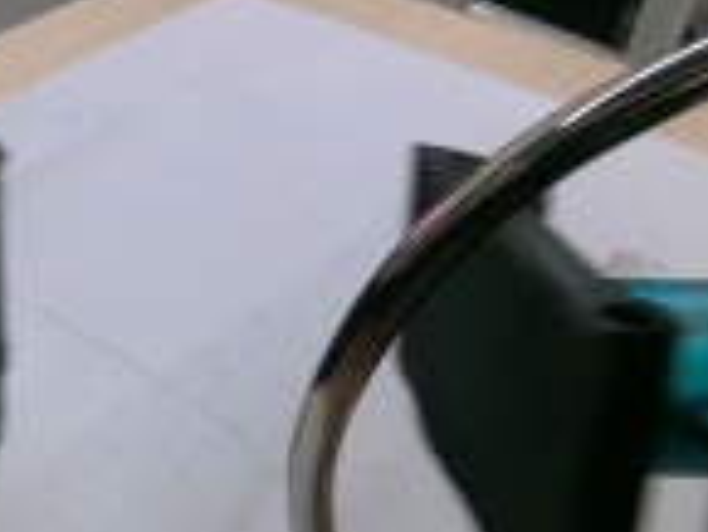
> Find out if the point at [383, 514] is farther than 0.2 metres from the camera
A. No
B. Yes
B. Yes
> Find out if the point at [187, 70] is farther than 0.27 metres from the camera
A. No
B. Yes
B. Yes
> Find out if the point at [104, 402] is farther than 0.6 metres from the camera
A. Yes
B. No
B. No
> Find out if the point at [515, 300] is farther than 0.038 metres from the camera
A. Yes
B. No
A. Yes
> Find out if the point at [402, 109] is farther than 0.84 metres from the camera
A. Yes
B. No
B. No
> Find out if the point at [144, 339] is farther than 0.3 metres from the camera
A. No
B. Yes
B. Yes
